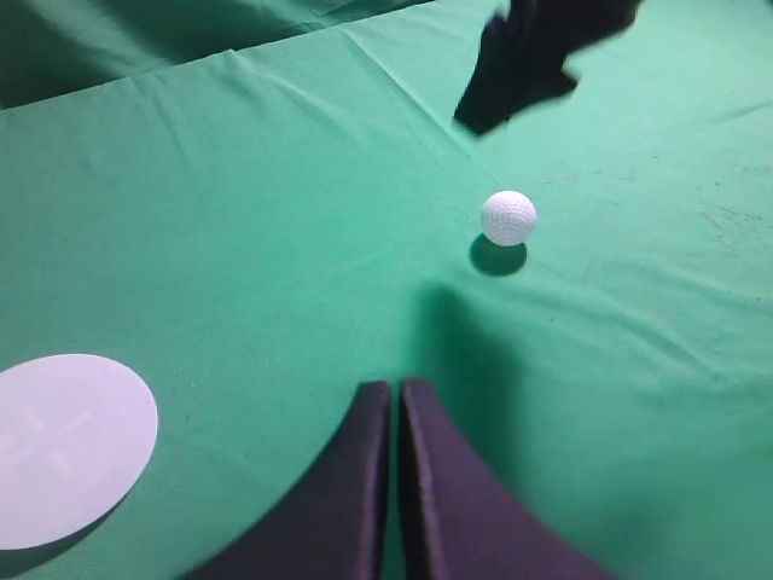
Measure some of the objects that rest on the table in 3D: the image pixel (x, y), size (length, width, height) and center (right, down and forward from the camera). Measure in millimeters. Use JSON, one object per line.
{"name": "white golf ball", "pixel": [509, 218], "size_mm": [38, 26, 39], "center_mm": [88, -48, 431]}

